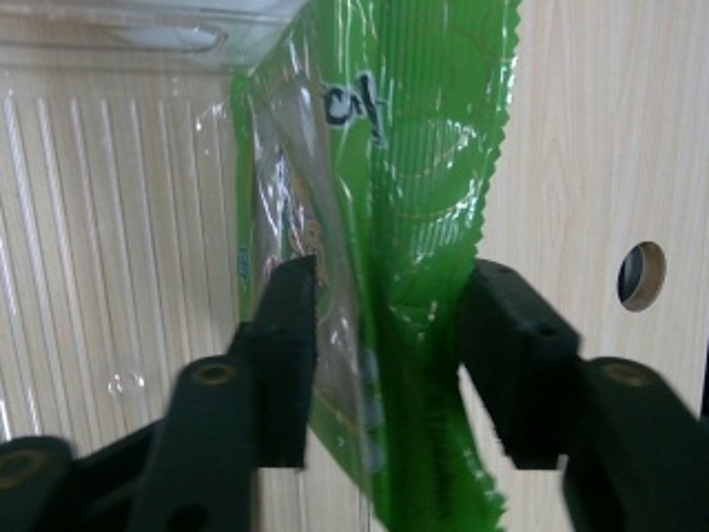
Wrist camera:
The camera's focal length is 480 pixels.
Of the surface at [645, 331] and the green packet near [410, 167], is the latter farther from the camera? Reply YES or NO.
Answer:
NO
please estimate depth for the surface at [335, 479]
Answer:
25.9 centimetres
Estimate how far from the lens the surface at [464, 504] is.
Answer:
8.8 centimetres
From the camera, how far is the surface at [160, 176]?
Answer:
19.5 centimetres
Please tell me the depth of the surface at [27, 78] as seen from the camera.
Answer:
17.1 centimetres
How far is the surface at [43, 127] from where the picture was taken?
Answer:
17.6 centimetres
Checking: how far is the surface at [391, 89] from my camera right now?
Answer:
8.3 centimetres
